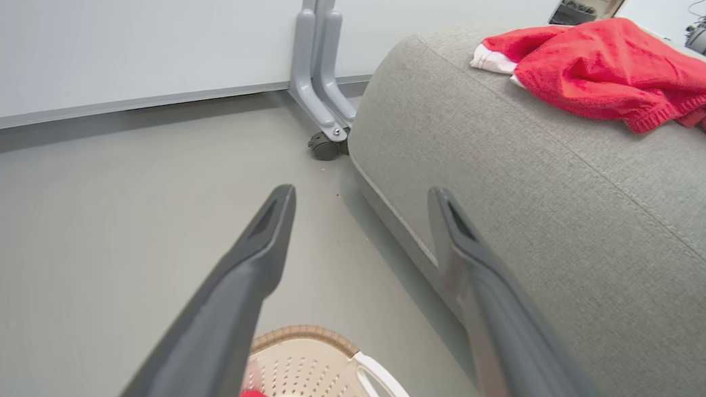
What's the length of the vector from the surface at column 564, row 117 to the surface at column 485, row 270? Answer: 32 centimeters
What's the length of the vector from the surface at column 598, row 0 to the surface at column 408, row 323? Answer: 480 centimeters
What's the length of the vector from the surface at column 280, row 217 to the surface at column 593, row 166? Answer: 32 centimeters
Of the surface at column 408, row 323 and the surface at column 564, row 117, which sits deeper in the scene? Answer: the surface at column 408, row 323
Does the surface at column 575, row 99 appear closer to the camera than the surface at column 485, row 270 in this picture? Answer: no
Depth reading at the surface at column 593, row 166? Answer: 30 centimeters
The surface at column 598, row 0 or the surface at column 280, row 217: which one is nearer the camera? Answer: the surface at column 280, row 217
